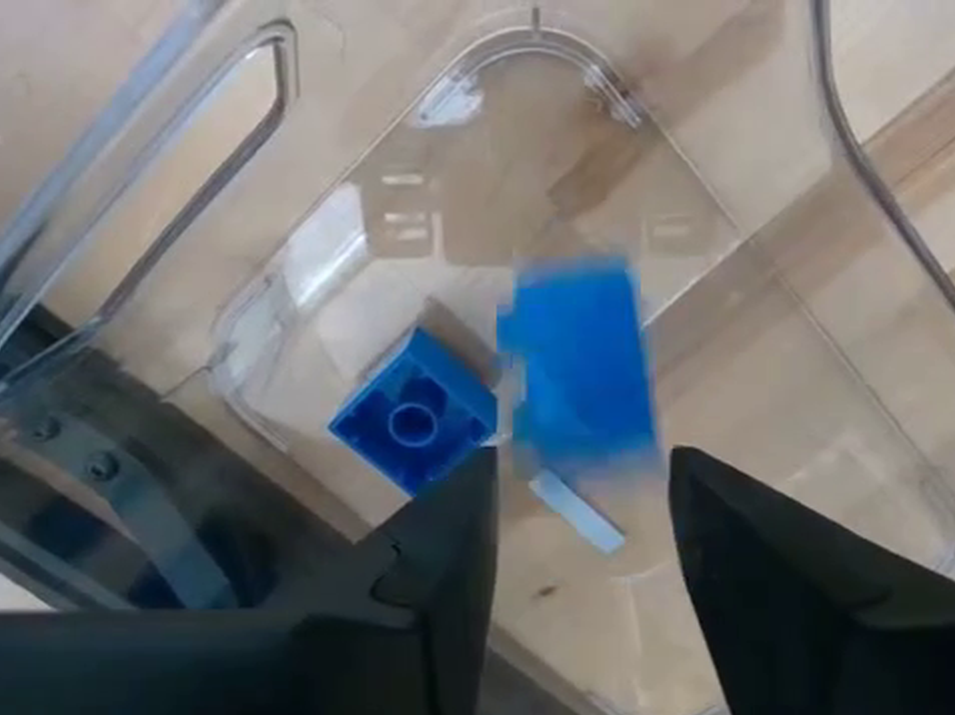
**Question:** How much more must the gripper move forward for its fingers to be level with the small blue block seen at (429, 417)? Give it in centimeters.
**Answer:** 6.8 cm.

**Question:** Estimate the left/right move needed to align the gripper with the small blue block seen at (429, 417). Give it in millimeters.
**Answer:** Left by 35 mm.

